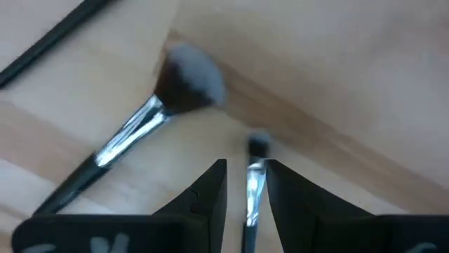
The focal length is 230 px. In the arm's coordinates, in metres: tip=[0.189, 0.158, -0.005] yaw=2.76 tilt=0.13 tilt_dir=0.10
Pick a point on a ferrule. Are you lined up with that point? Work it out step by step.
Ferrule: pixel (254, 178)
Where the gripper would land: (248, 152)
Offset right in the picture ≈ 0.004 m
Offset up in the picture ≈ -0.015 m
Picture right, in the arm's axes = (cos(yaw), sin(yaw)) = (cos(2.76), sin(2.76)) = (-0.928, 0.372)
Picture up, in the arm's axes = (-sin(yaw), cos(yaw)) = (-0.372, -0.928)
Move = offset right × picture right + offset up × picture up = 0.004 × (-0.928, 0.372) + (-0.015) × (-0.372, -0.928) = (0.002, 0.015) m
Goal = tip + move = (0.189, 0.158) + (0.002, 0.015) = (0.191, 0.173) m
Distance to move = √(0.002² + 0.015²) = 0.015 m
Lined up (within 0.02 m)? 0.015 < 0.02, so yes
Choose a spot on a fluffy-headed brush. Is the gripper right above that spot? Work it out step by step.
Fluffy-headed brush: pixel (184, 83)
Where the gripper would land: (248, 152)
Offset right in the picture ≈ -0.032 m
Offset up in the picture ≈ 0.037 m
Picture right, in the arm's axes = (cos(yaw), sin(yaw)) = (cos(2.76), sin(2.76)) = (-0.928, 0.372)
Picture up, in the arm's axes = (-sin(yaw), cos(yaw)) = (-0.372, -0.928)
Move = offset right × picture right + offset up × picture up = -0.032 × (-0.928, 0.372) + 0.037 × (-0.372, -0.928) = (0.016, -0.046) m
Goal = tip + move = (0.189, 0.158) + (0.016, -0.046) = (0.205, 0.112) m
Distance to move = √(0.016² + (-0.046)²) = 0.049 m
Lined up (within 0.02 m)? 0.049 ≥ 0.02, so no
